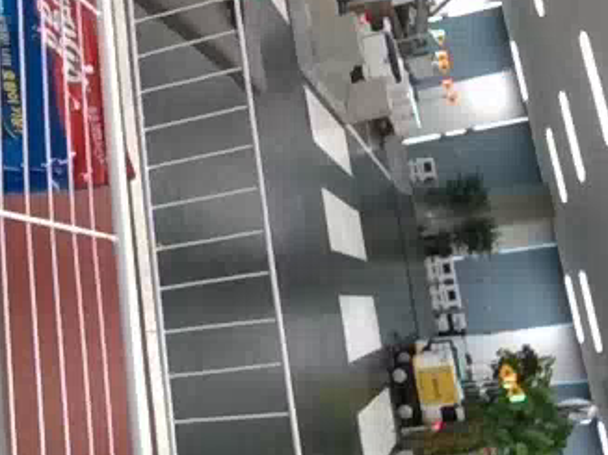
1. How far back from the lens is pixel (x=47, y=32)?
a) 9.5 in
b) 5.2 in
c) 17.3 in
c
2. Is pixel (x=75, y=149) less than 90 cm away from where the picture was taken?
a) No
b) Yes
b
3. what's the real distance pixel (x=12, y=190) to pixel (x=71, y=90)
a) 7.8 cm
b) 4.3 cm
a
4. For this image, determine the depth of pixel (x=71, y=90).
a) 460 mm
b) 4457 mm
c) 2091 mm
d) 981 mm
a
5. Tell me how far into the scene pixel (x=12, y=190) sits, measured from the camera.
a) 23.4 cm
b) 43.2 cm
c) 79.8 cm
b
